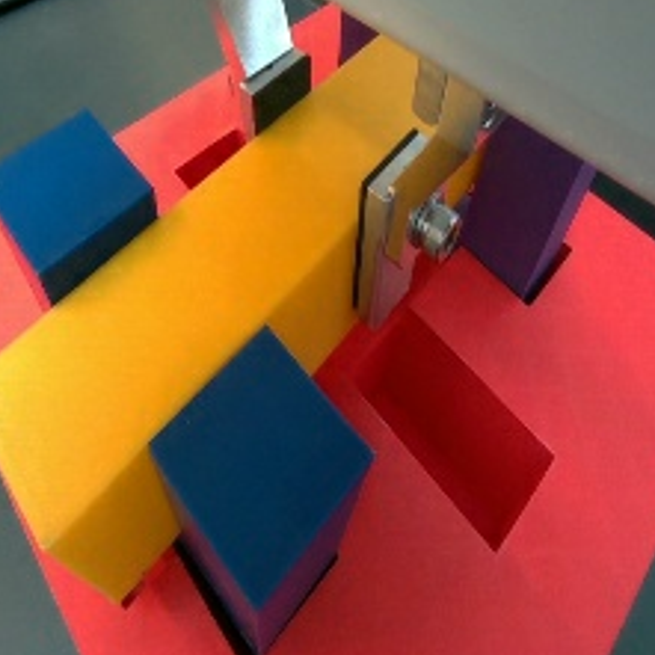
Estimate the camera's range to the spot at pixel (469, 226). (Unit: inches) 7.2 in
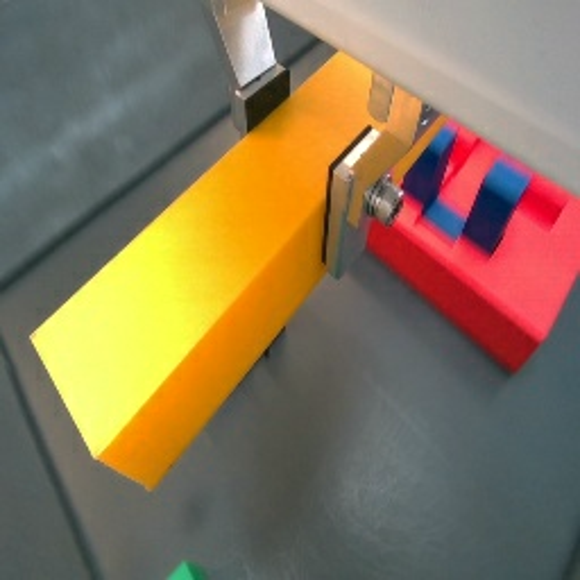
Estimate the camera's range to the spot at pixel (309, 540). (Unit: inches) 11.3 in
